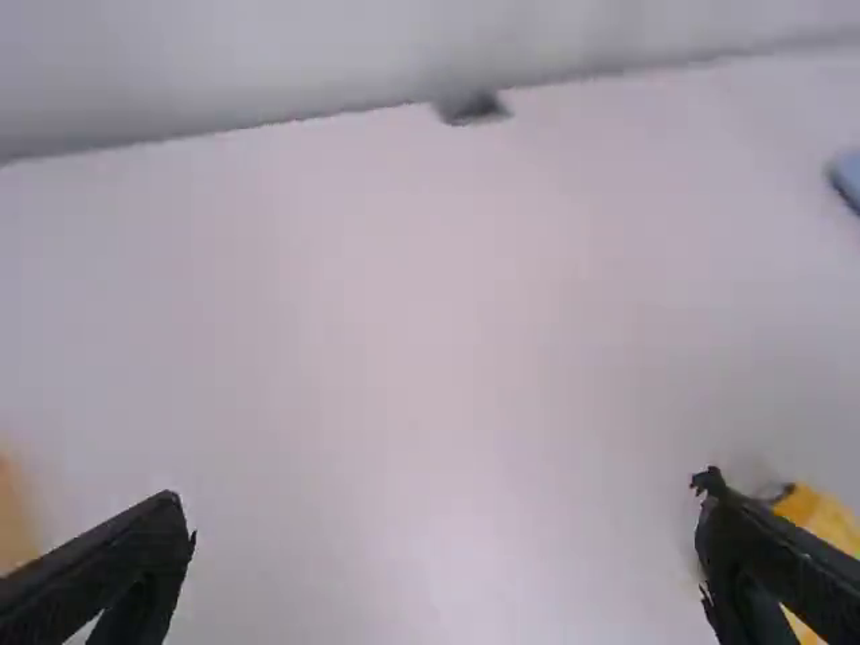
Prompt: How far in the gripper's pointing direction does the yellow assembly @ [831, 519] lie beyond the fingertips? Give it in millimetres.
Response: Around 141 millimetres forward.

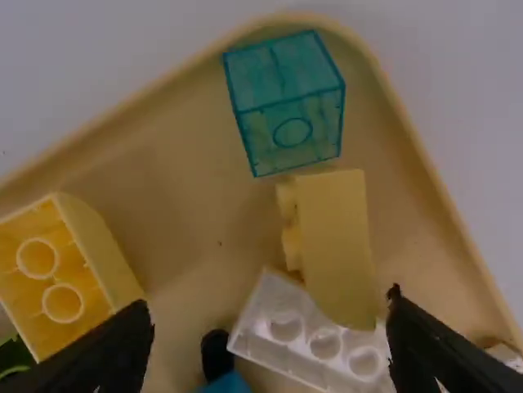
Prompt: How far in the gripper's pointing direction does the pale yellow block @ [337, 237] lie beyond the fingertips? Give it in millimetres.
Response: Around 7 millimetres forward.

